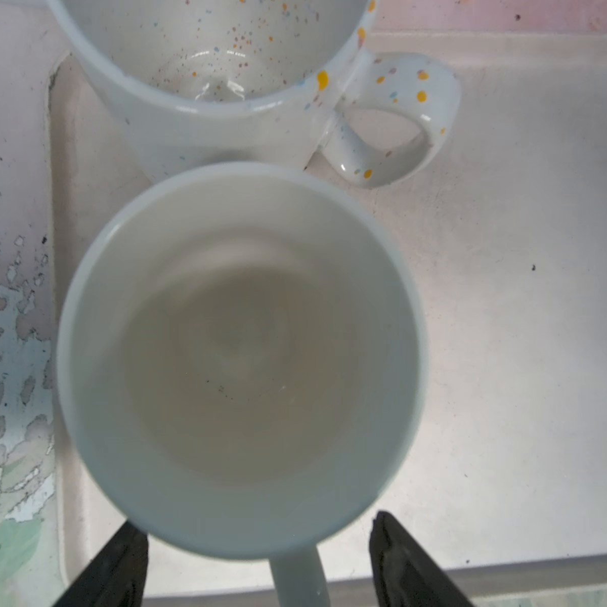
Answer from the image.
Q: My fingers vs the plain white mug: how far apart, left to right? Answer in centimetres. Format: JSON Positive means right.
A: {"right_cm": -0.9}
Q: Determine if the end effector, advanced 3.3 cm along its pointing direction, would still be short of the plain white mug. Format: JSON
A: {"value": true}
